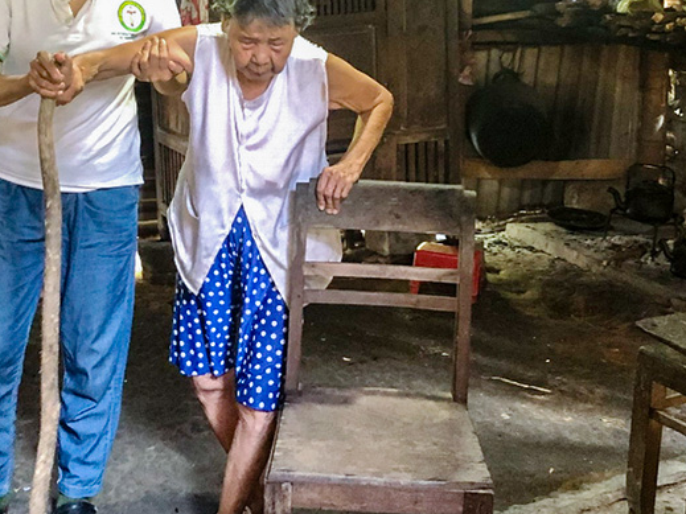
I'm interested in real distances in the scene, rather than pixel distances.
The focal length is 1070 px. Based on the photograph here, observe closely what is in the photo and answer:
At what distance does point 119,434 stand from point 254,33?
7.13ft

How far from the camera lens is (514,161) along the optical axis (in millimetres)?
7965

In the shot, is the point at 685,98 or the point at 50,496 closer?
the point at 50,496

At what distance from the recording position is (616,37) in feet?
25.0

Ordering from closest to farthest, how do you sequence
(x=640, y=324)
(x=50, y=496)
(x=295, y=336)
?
(x=640, y=324)
(x=295, y=336)
(x=50, y=496)

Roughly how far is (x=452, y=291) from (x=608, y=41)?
2758mm

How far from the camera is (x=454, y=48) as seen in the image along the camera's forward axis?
679cm

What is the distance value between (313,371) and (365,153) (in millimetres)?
2228

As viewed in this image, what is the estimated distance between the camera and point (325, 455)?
9.18 ft

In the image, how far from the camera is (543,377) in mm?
5264

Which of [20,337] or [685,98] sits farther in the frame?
[685,98]

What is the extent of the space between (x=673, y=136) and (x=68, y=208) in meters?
5.85

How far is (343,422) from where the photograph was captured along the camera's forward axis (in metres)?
3.01

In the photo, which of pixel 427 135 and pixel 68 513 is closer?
pixel 68 513

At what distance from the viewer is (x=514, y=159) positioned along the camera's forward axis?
26.0 feet

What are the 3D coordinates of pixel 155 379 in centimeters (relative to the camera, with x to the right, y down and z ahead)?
(-88, 57, 501)

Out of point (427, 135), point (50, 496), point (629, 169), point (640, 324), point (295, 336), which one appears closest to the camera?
point (640, 324)

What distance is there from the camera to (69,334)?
3338 mm

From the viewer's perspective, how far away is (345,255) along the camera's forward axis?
266 inches

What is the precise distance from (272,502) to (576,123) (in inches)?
242

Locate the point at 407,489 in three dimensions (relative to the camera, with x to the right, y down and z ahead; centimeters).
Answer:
(16, 57, 267)

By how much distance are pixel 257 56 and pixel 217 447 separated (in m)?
1.96

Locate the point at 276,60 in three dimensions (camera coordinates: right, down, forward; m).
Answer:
(-0.18, -0.54, 2.90)
